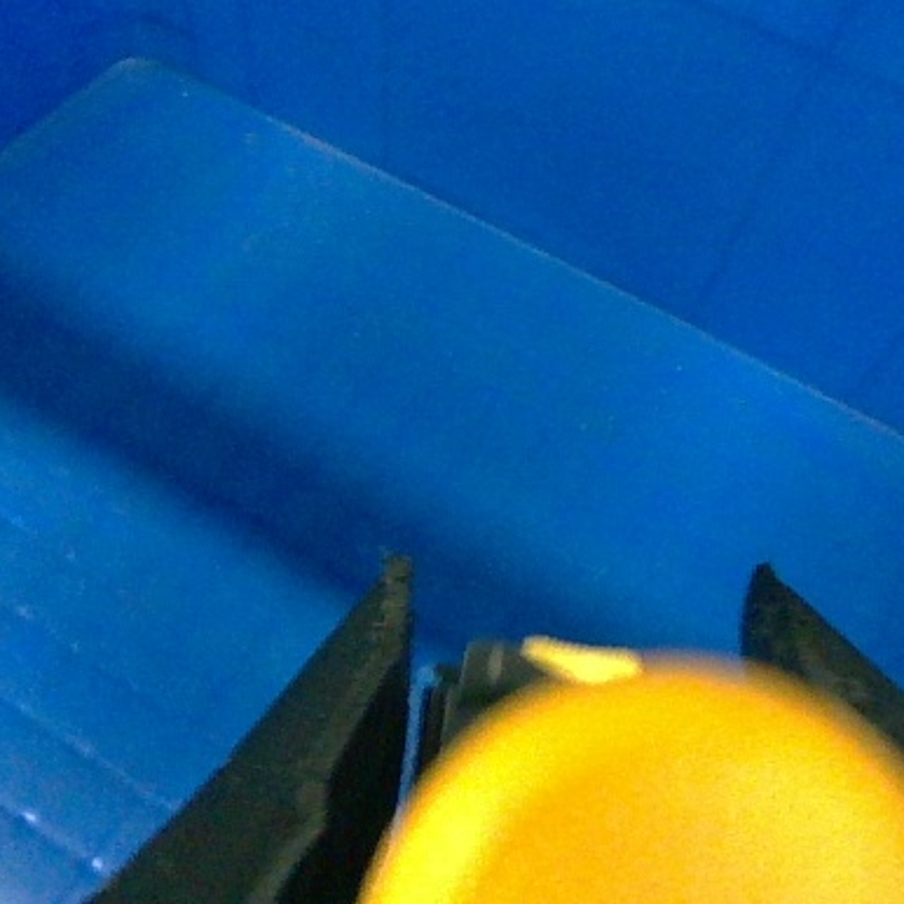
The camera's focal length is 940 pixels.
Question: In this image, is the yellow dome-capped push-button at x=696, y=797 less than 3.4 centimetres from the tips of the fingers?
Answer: nope

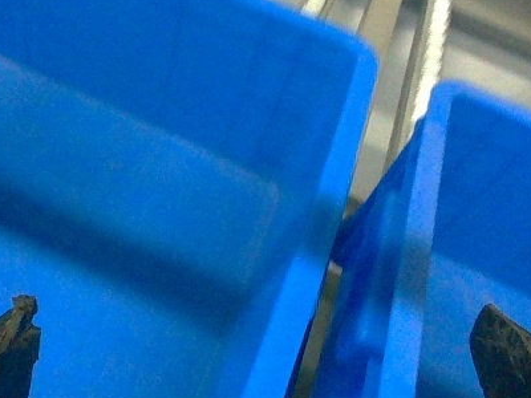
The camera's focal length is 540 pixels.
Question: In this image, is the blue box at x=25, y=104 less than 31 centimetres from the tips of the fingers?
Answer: nope

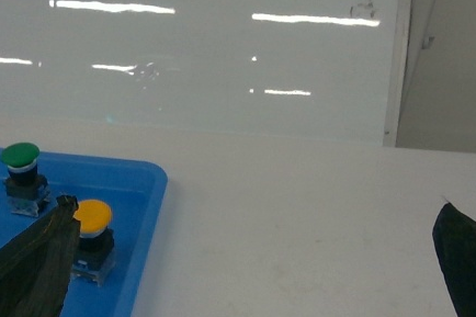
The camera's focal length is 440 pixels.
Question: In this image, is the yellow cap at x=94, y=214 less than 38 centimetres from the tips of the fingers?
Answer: yep

